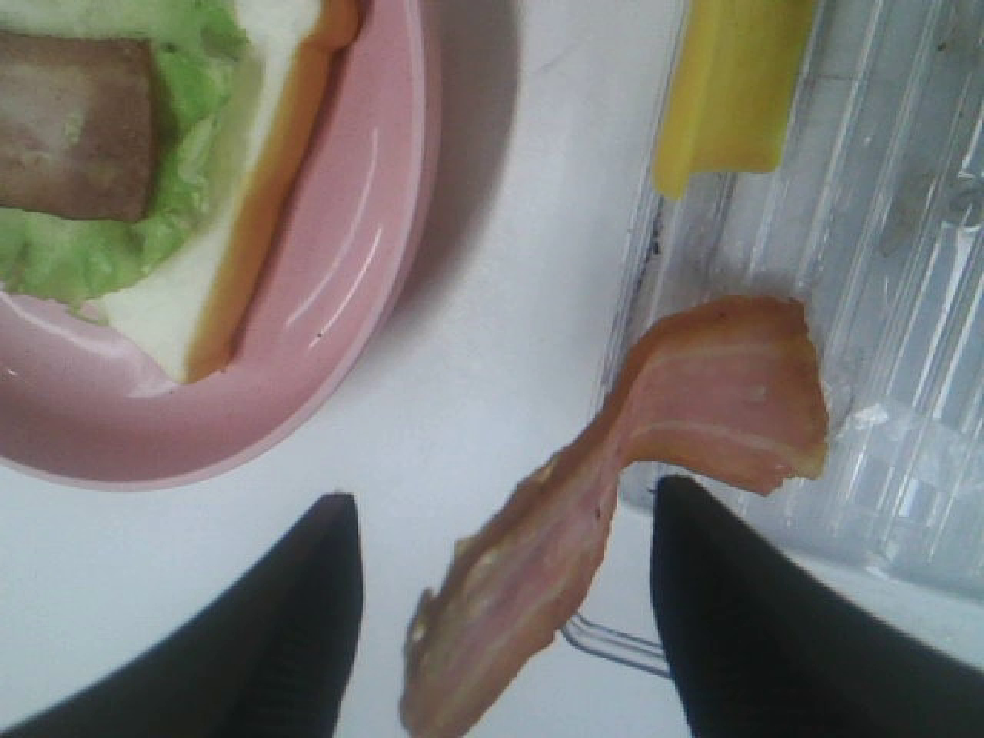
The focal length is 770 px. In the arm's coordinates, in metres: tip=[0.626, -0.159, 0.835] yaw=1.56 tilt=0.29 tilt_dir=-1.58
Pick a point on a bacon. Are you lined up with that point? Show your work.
Bacon: pixel (715, 395)
Going straight down, the gripper lands at: (492, 540)
Gap right in the picture ≈ 0.034 m
Gap up in the picture ≈ -0.002 m
Picture right, in the arm's axes = (cos(yaw), sin(yaw)) = (cos(1.56), sin(1.56)) = (0.011, 1.000)
Picture up, in the arm's axes = (-sin(yaw), cos(yaw)) = (-1.000, 0.011)
Move = gap right · picture right + gap up · picture up = 0.034 · (0.011, 1.000) + (-0.002) · (-1.000, 0.011) = (0.002, 0.034) m
Goal = tip + move = (0.626, -0.159) + (0.002, 0.034) = (0.628, -0.125) m
Distance to move = √(0.002² + 0.034²) = 0.034 m
Lined up (within 0.02 m)? 0.034 ≥ 0.02, so no
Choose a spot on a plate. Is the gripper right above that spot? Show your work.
Plate: pixel (94, 415)
Going straight down, the gripper lands at: (492, 540)
Gap right in the picture ≈ -0.139 m
Gap up in the picture ≈ -0.031 m (measured parallel to the ground, though from here the point appears above the landing spot)
Picture right, in the arm's axes = (cos(yaw), sin(yaw)) = (cos(1.56), sin(1.56)) = (0.011, 1.000)
Picture up, in the arm's axes = (-sin(yaw), cos(yaw)) = (-1.000, 0.011)
Move = gap right · picture right + gap up · picture up = -0.139 · (0.011, 1.000) + (-0.031) · (-1.000, 0.011) = (0.029, -0.139) m
Goal = tip + move = (0.626, -0.159) + (0.029, -0.139) = (0.655, -0.298) m
Distance to move = √(0.029² + (-0.139)²) = 0.142 m
Lined up (within 0.02 m)? 0.142 ≥ 0.02, so no
